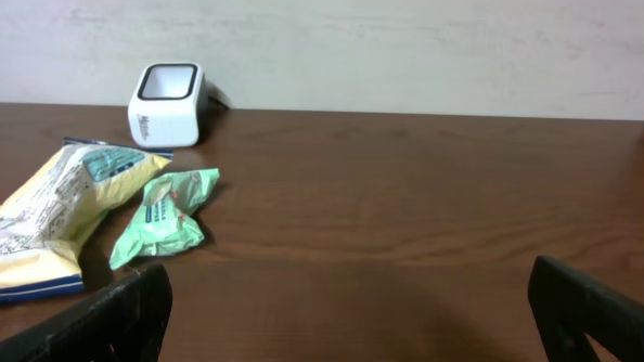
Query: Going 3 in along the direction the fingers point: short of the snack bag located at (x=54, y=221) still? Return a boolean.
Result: True
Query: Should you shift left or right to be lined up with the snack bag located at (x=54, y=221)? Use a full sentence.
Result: Horizontally, the snack bag located at (x=54, y=221) is offset from the gripper to the left.
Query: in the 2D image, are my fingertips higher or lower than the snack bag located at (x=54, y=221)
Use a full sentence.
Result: In the 2D image, the fingertips appear lower than the snack bag located at (x=54, y=221).
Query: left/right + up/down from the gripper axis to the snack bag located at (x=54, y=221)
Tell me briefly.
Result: Shift 9.2 in left and 3.4 in down.
